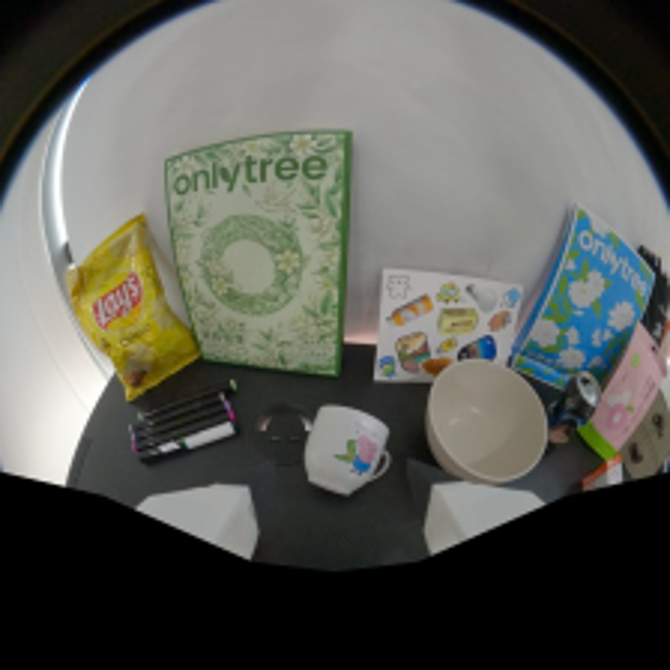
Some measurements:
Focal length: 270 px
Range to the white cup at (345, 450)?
0.203 meters

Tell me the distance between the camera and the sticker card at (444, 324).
0.311 meters

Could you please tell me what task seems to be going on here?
A gripper seems to be positioned to handle one of the assorted items on a dark table.

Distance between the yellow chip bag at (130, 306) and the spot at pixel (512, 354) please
0.568 meters

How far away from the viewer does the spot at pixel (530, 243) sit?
0.244 meters

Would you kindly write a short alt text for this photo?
A fisheye view of a dark table holding a mug, a bowl, markers, snacks and colourful printed packages.

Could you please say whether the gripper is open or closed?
It is open.

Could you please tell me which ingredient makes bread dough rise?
Yeast

